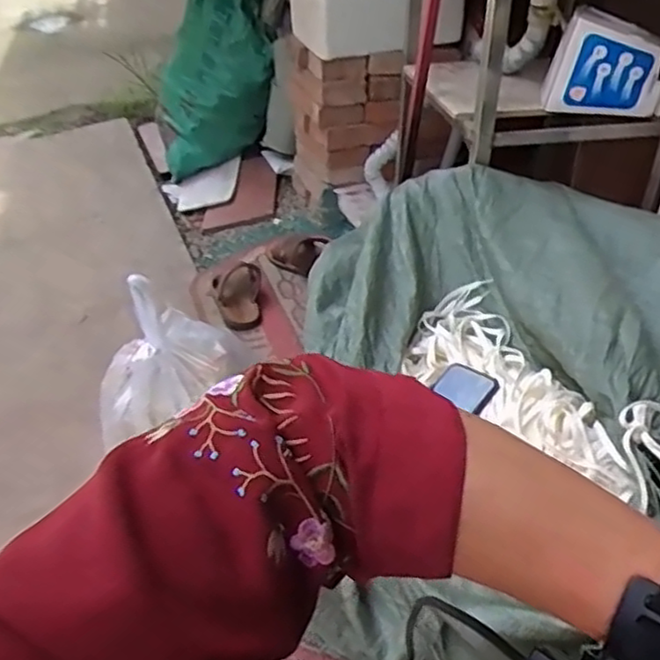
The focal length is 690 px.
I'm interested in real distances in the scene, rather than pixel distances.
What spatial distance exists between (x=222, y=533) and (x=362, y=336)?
0.648 m

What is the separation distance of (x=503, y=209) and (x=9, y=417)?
2.592 ft

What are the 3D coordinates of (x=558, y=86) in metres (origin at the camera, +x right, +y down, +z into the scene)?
(0.350, -0.373, 1.053)

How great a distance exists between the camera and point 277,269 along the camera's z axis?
4.868 feet

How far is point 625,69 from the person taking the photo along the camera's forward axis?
3.305 feet

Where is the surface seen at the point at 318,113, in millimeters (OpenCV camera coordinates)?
(-26, -472, 1494)

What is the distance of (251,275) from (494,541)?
1.226 metres

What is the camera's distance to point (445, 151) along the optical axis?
1543 mm

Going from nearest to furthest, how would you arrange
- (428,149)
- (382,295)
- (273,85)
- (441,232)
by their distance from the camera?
(382,295) < (441,232) < (428,149) < (273,85)

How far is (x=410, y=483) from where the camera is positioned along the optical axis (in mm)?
250

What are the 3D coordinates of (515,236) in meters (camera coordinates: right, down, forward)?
(0.252, -0.128, 0.934)

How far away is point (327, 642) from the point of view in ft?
2.775

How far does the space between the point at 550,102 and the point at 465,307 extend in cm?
37.0

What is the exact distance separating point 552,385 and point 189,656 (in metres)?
0.642

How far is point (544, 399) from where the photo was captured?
2.419 feet

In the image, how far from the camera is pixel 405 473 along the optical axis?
252 millimetres

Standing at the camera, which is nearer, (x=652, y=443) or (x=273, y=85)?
(x=652, y=443)

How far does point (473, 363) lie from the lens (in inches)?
33.72

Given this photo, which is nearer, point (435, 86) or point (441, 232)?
point (441, 232)

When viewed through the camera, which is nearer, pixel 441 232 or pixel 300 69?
pixel 441 232

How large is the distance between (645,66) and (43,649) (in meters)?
1.081

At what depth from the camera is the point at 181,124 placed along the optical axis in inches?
74.57

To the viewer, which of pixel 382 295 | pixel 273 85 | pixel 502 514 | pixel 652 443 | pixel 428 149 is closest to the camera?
pixel 502 514
